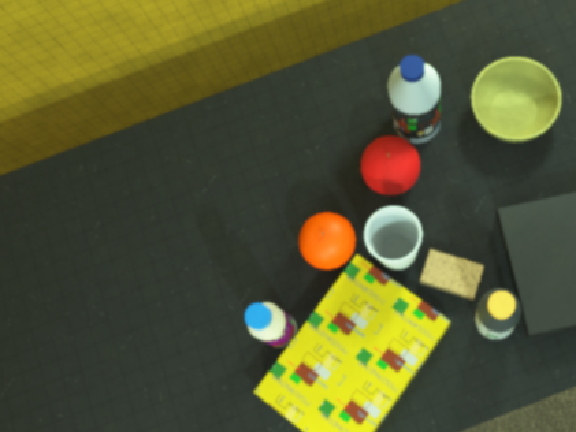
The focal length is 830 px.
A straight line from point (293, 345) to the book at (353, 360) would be 3 in long.
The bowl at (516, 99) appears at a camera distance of 44 in.
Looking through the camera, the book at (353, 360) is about 41 in away.
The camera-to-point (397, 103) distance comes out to 40 in.
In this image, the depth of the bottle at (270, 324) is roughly 38 in.
